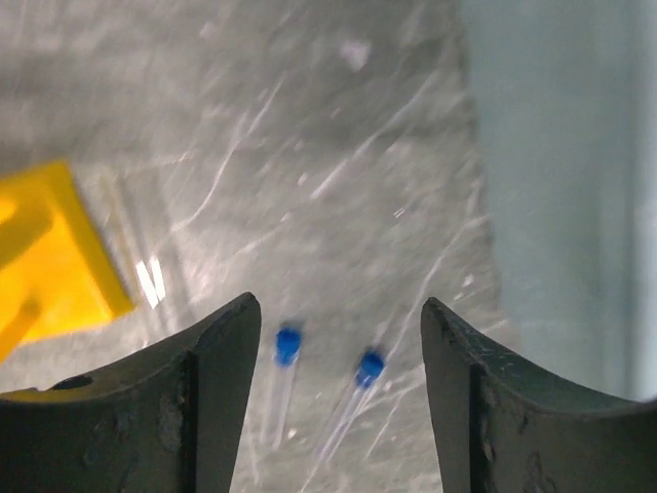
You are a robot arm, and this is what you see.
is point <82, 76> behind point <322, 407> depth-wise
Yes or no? no
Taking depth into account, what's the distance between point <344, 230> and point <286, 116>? I'd say 6.3 cm.
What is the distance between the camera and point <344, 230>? 22.8 cm, roughly.
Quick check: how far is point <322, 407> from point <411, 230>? 12.4 cm or so.
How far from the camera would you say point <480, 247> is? About 23.9 cm from the camera.
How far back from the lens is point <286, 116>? About 20.2 cm from the camera.
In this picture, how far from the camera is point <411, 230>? 23.1 cm or so.
